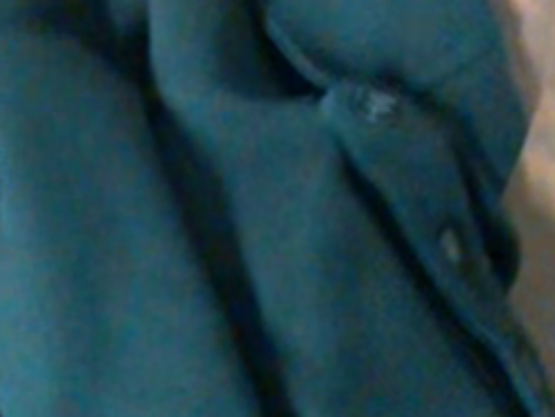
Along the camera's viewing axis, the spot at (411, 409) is 17 centimeters out.
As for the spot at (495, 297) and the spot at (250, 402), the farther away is the spot at (495, 297).
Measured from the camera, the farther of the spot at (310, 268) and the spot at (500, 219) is the spot at (500, 219).
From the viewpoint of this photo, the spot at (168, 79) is 19 centimeters away.
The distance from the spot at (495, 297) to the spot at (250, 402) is 7 centimeters.
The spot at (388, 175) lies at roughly 19 centimeters from the camera.
